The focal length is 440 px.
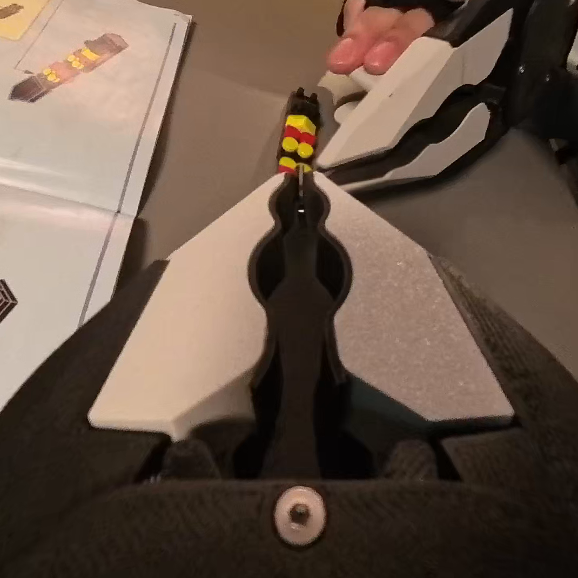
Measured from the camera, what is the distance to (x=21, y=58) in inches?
6.81

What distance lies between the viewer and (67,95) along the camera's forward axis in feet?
0.566

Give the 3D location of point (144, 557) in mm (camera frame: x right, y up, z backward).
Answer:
(-15, -28, -53)

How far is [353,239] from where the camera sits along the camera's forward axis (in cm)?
10.0

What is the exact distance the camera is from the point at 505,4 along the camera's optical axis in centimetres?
15.1

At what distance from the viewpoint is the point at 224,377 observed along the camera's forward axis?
0.074 metres

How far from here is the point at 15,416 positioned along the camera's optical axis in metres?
0.070

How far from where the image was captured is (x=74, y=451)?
6.6 cm

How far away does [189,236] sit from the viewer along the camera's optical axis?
176 millimetres

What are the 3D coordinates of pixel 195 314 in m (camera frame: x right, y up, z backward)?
(-0.017, -0.004, -0.084)

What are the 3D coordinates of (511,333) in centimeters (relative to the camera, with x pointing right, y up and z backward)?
(4.0, -0.7, -7.9)

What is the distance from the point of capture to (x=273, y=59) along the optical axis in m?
0.242
